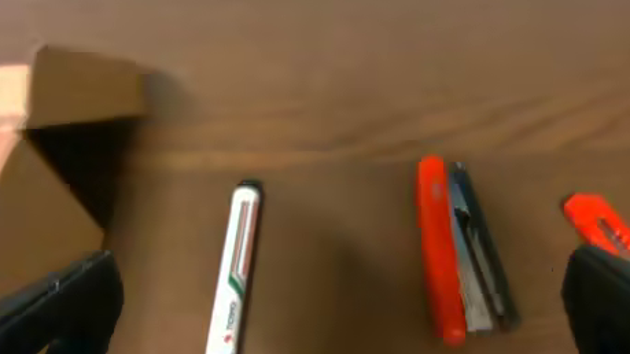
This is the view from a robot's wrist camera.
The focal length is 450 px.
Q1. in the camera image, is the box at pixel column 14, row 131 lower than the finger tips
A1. no

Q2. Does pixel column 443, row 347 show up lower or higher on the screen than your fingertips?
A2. lower

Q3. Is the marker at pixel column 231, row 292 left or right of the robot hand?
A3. left

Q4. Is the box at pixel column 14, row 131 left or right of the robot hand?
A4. left

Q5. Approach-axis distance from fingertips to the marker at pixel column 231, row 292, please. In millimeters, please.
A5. 100

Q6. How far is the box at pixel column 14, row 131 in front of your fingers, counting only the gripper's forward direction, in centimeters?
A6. 9.7

